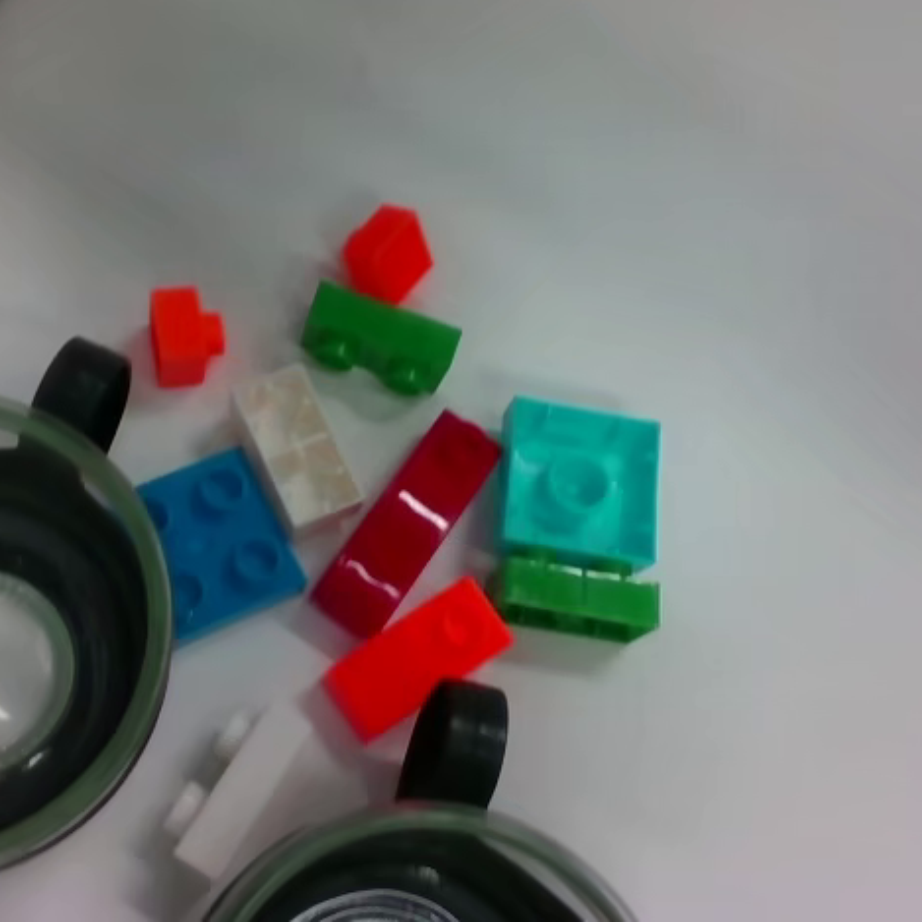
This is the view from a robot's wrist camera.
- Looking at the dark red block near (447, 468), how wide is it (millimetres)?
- Something like 15 mm.
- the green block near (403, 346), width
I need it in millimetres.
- 14 mm wide.
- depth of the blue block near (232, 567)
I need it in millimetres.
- Somewhere near 226 mm.
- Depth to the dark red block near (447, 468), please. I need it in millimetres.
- It's roughly 241 mm from the lens.
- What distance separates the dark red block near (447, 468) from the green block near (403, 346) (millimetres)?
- Around 27 mm.
